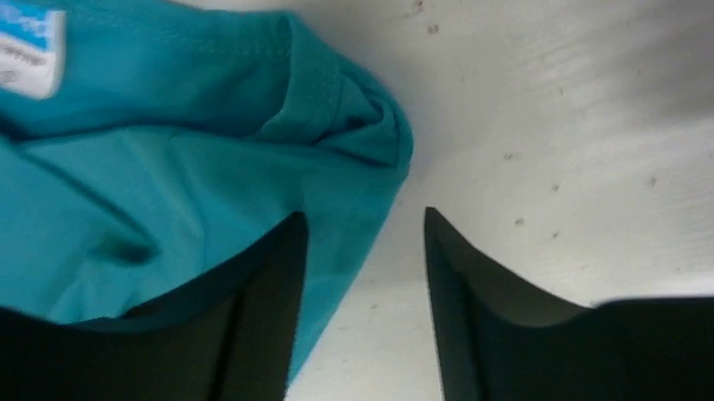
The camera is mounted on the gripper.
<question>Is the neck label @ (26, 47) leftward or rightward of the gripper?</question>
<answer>Left</answer>
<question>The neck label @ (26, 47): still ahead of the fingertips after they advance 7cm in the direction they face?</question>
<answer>No</answer>
